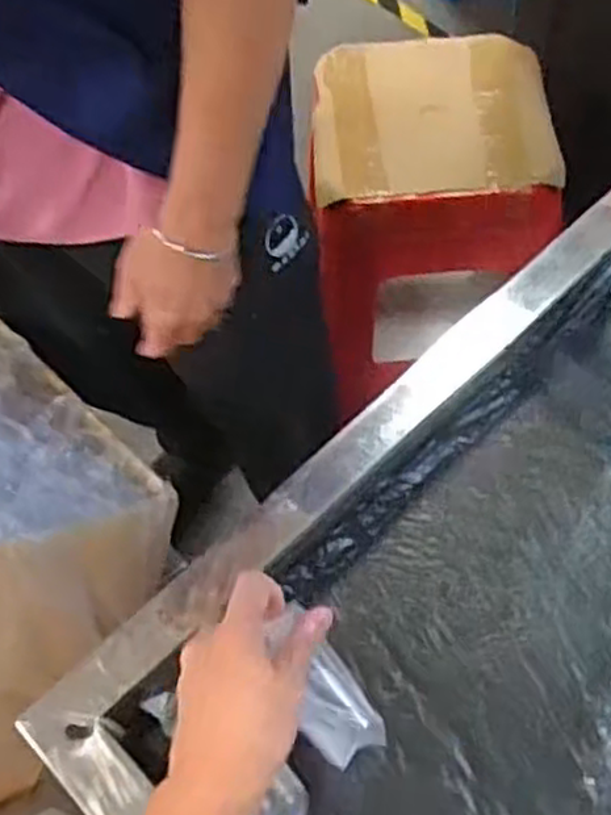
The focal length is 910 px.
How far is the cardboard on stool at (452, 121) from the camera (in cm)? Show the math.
Edges: (311, 127), (549, 108)
Real span across the view ~ 30.4 cm
Span in the image = sqrt((549 - 311)**2 + (127 - 108)**2) = 239 px
Depth = focal length * real span / span in the image = 910 * 30.4 / 239 = 115.7 cm
